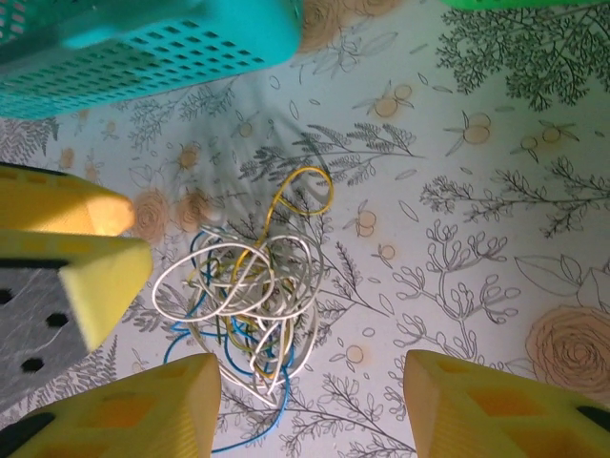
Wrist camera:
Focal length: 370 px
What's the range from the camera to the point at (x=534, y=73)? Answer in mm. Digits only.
167

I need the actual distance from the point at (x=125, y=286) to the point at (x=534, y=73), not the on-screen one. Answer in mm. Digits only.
194

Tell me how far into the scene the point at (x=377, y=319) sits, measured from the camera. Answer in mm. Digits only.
187

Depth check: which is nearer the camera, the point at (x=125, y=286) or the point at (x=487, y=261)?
point at (x=125, y=286)

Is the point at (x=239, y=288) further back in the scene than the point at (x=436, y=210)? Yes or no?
yes

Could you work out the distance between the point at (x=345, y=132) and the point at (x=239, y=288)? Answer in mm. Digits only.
109

